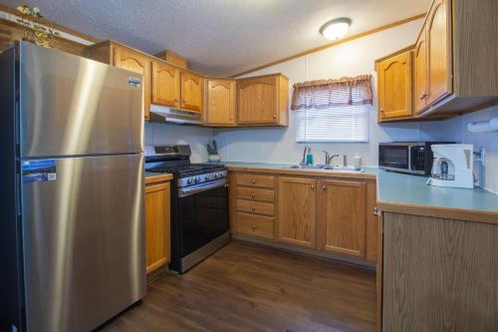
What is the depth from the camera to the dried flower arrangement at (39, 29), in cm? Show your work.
Opposite edges: (18, 6), (51, 47)
Real size across the line of sight ≈ 33.0 cm
Size in pixels = √((51 - 18)² + (47 - 6)²) = 53 px
Focal length ≈ 250 px
Depth = focal length · real size / size in pixels = 250 · 33.0 / 53 = 155.7 cm
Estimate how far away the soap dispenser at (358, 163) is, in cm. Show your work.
Opposite edges: (358, 154), (357, 169)
Real size across the line of sight ≈ 17.4 cm
Size in pixels = √((358 - 357)² + (169 - 154)²) = 15 px
Depth = focal length · real size / size in pixels = 250 · 17.4 / 15 = 290.0 cm
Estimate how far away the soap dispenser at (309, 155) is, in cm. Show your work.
Opposite edges: (309, 147), (309, 165)
Real size across the line of sight ≈ 22.3 cm
Size in pixels = 165 - 147 = 18 px
Depth = focal length · real size / size in pixels = 250 · 22.3 / 18 = 309.7 cm
